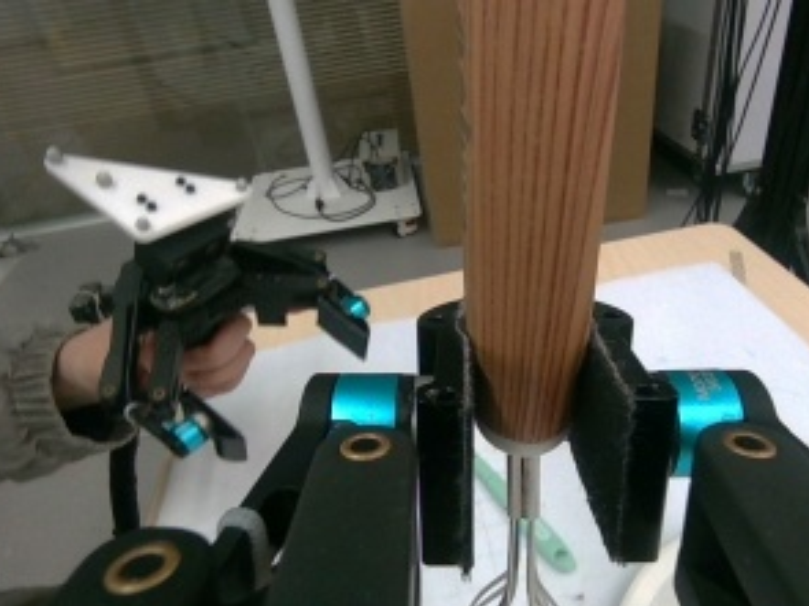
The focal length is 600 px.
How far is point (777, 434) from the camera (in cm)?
6.8
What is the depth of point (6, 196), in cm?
237.4
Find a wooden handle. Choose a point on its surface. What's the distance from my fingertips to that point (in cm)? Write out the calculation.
Where the fingertips would meet: at (505, 362), depth ≈ 11.2 cm
Wooden handle: at (541, 58), depth ≈ 6.8 cm
Forward = object depth - fingertip depth = 6.8 - 11.2 = -4.4 cm
Right of the fingertips ≈ 0.1 cm
Down from the fingertips ≈ -3.7 cm
Straight-line distance = sqrt(forward^2 + right^2 + down^2) = sqrt((-4.4)^2 + 0.1^2 + (-3.7)^2) = 5.7 cm
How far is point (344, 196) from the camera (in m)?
2.218
